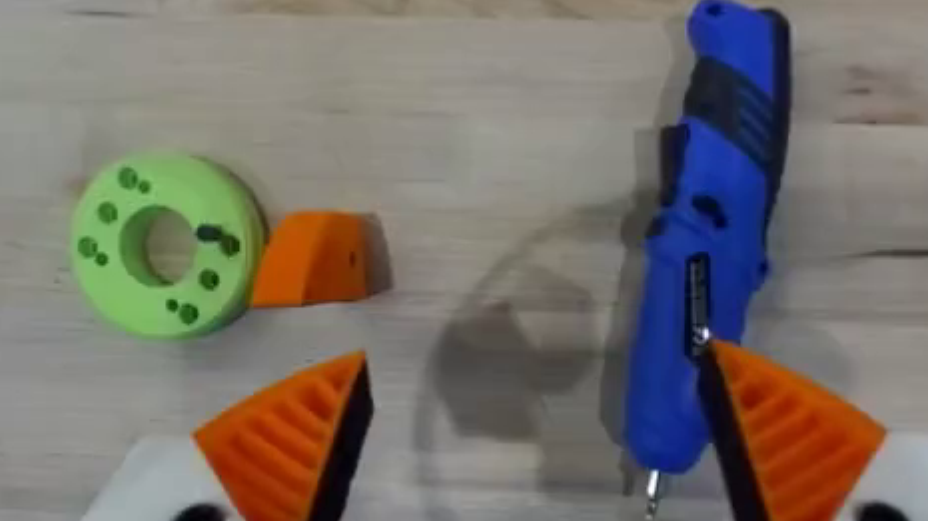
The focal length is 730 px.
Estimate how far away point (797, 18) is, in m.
0.335
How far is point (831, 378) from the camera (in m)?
0.346
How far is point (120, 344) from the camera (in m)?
0.368
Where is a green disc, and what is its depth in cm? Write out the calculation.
Position in the image: (152, 182)
Endpoints: (142, 335), (186, 157)
Size in pixels = √((186 − 142)² + (335 − 157)²) = 183 px
Real size ≈ 8.7 cm
Distance = focal length × real size / size in pixels = 730 × 8.7 / 183 = 34.7 cm
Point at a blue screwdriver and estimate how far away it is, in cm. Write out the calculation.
Position in the image: (723, 148)
Endpoints: (645, 252), (768, 270)
Size in pixels = √((768 − 645)² + (270 − 252)²) = 124 px
Real size ≈ 5.3 cm
Distance = focal length × real size / size in pixels = 730 × 5.3 / 124 = 31.2 cm
